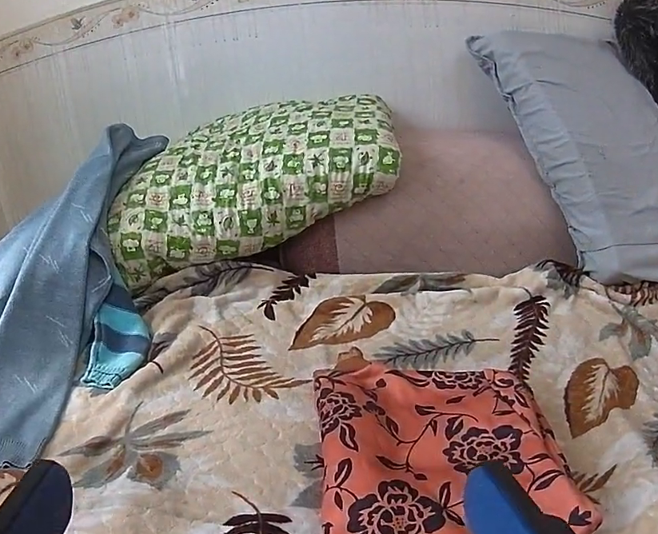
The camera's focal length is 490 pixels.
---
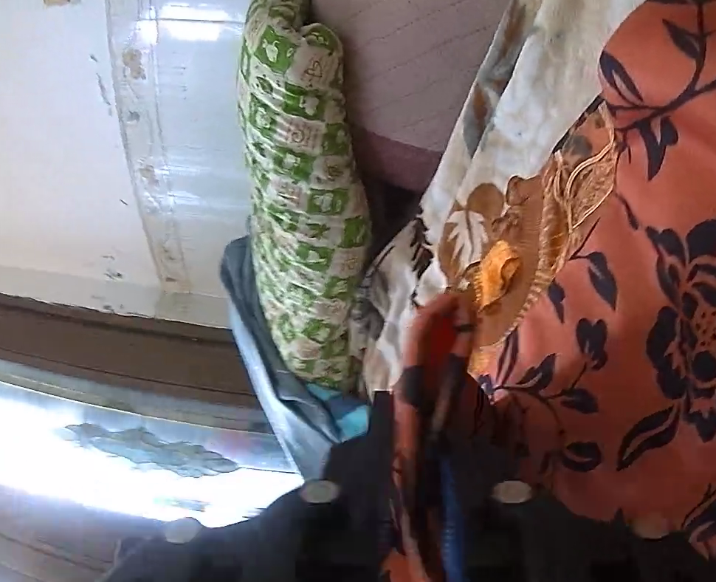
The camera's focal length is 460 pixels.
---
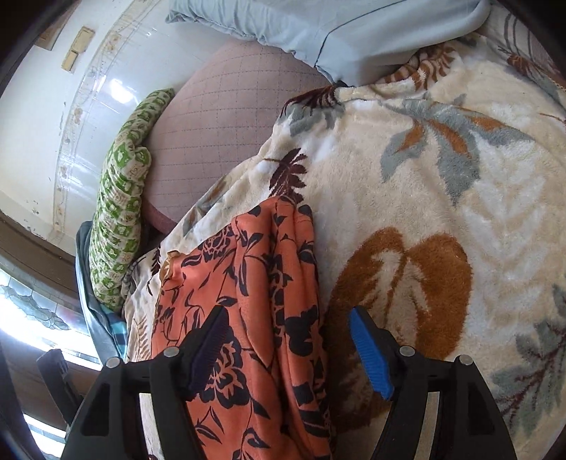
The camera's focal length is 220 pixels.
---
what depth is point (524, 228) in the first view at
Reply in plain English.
It's 33.1 inches away.
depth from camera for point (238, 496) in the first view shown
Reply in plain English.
16.9 inches from the camera.
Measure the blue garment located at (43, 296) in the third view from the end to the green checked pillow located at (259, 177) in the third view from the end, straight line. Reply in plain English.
The distance is about 15.1 inches.
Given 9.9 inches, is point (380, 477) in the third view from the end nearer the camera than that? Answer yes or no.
No.
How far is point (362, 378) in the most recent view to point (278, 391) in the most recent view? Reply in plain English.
Just about 2.2 inches.
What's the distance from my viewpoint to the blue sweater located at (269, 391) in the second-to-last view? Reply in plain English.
27.0 inches or so.
